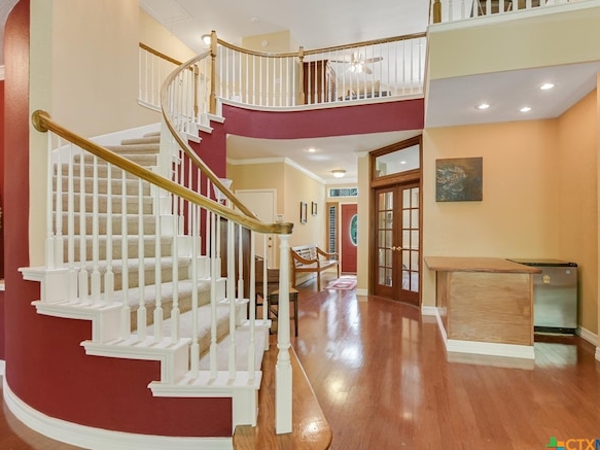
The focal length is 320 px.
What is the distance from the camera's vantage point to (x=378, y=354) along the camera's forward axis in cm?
307

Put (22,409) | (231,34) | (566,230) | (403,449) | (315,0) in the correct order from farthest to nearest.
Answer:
(231,34) > (315,0) > (566,230) > (22,409) > (403,449)

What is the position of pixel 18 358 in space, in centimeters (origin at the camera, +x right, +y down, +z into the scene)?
(-184, 88, 216)

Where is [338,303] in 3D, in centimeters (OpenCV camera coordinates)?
(64, 129, 528)

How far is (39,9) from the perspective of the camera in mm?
2162

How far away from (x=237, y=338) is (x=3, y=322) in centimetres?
219

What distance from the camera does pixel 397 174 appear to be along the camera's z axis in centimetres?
530

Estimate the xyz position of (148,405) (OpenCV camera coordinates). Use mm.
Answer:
(-810, 966, 1750)

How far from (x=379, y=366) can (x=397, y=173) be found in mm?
3410

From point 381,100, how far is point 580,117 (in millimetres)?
2347

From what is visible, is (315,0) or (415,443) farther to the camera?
(315,0)

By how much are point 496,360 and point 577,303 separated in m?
1.61

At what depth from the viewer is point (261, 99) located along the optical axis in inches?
217

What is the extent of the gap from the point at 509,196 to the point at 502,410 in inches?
119

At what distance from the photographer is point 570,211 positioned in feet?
12.3

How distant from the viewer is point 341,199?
9636 millimetres

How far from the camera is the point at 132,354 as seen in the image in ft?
5.69

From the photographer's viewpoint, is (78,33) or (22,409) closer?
(22,409)

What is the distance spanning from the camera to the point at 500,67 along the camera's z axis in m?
2.83

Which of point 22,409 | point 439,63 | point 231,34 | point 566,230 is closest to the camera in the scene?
point 22,409

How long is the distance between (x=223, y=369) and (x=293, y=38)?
6.61 meters

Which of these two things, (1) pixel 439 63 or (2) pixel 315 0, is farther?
(2) pixel 315 0

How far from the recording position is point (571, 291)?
351 cm
